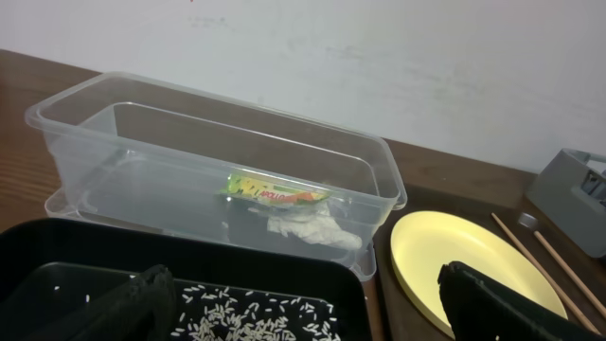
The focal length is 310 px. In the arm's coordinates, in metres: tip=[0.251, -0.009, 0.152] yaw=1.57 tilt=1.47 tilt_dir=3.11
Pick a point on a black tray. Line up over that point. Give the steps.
Black tray: at (77, 256)
Spot straight below the gripper: below the picture
Gap right in the picture ≈ -0.148 m
Gap up in the picture ≈ 0.107 m
Picture right, in the arm's axes = (cos(yaw), sin(yaw)) = (cos(1.57), sin(1.57)) = (0.001, 1.000)
Picture up, in the arm's axes = (-sin(yaw), cos(yaw)) = (-1.000, 0.001)
Move = gap right × picture right + gap up × picture up = -0.148 × (0.001, 1.000) + 0.107 × (-1.000, 0.001) = (-0.107, -0.148) m
Goal = tip + move = (0.251, -0.009) + (-0.107, -0.148) = (0.144, -0.157) m
Distance to move = √((-0.107)² + (-0.148)²) = 0.183 m
Lined up before the move (within 0.02 m)? 0.183 ≥ 0.02, so no
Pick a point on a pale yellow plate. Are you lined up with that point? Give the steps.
Pale yellow plate: at (436, 238)
Spot straight below the gripper: below the picture
Gap right in the picture ≈ 0.212 m
Gap up in the picture ≈ 0.220 m
Picture right, in the arm's axes = (cos(yaw), sin(yaw)) = (cos(1.57), sin(1.57)) = (0.001, 1.000)
Picture up, in the arm's axes = (-sin(yaw), cos(yaw)) = (-1.000, 0.001)
Move = gap right × picture right + gap up × picture up = 0.212 × (0.001, 1.000) + 0.220 × (-1.000, 0.001) = (-0.220, 0.212) m
Goal = tip + move = (0.251, -0.009) + (-0.220, 0.212) = (0.031, 0.203) m
Distance to move = √((-0.220)² + 0.212²) = 0.306 m
Lined up (within 0.02 m)? 0.306 ≥ 0.02, so no
